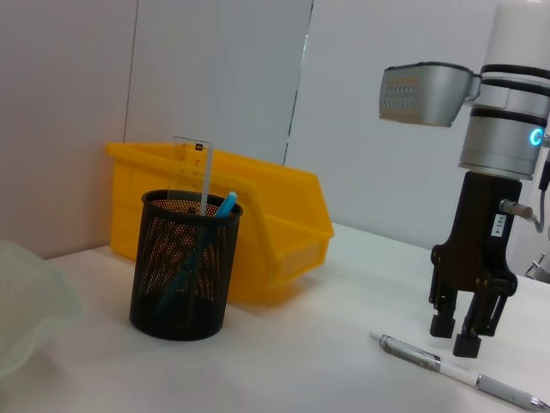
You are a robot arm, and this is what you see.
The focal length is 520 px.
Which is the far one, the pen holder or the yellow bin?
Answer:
The yellow bin.
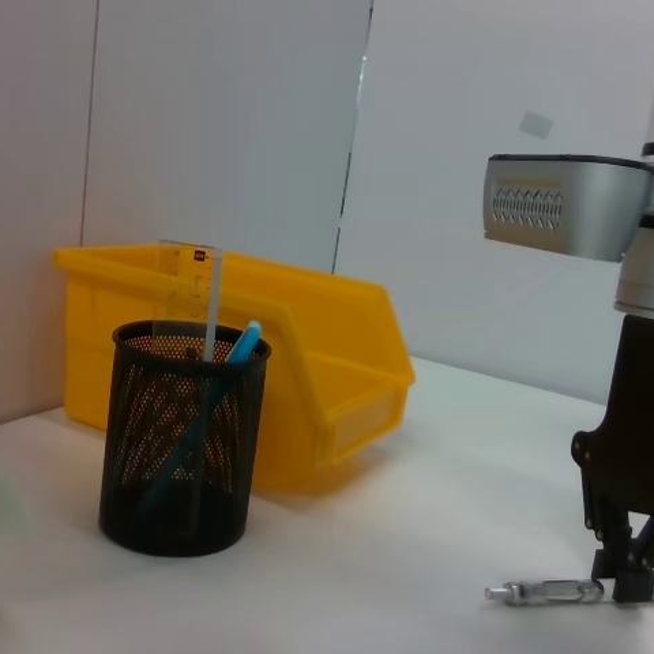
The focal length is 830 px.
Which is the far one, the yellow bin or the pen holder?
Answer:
The yellow bin.
